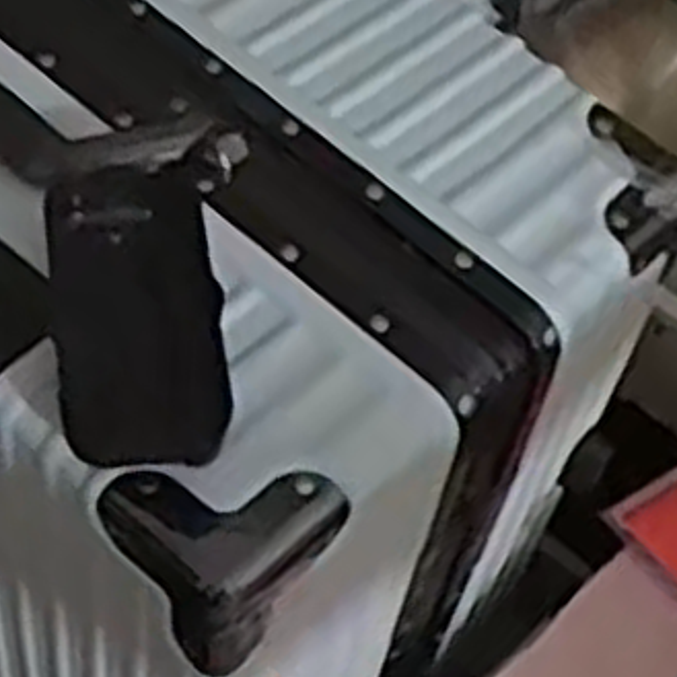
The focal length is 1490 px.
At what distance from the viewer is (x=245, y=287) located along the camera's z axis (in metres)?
0.504

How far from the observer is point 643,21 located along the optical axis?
2.757 ft

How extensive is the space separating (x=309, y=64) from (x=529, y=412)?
16.0cm

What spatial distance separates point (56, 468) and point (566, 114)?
0.817 feet

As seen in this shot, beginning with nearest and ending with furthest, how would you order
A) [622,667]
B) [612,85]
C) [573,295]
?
[573,295] < [622,667] < [612,85]

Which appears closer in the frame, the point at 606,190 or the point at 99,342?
the point at 99,342

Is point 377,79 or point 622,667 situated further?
point 622,667

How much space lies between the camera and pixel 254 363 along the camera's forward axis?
494 millimetres

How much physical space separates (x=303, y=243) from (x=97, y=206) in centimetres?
7.2

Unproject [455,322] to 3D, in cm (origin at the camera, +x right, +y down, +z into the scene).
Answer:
(4.0, -0.5, 51.3)

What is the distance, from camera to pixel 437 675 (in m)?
0.753

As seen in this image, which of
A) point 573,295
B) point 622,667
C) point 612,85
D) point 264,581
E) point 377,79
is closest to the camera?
point 264,581

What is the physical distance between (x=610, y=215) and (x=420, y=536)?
13.7 centimetres

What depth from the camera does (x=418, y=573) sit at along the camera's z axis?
57.8 centimetres

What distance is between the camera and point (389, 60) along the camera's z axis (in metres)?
0.590

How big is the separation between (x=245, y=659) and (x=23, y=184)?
17.9 centimetres

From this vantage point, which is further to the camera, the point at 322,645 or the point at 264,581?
the point at 322,645

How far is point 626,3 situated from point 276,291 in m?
0.414

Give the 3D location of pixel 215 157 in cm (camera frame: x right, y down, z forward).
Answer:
(-4.4, -6.4, 53.1)

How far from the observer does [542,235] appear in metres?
0.543

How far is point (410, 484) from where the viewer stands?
499 millimetres

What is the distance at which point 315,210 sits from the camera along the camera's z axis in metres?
0.532

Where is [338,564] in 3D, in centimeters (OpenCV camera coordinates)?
(0.0, 7.5, 49.3)
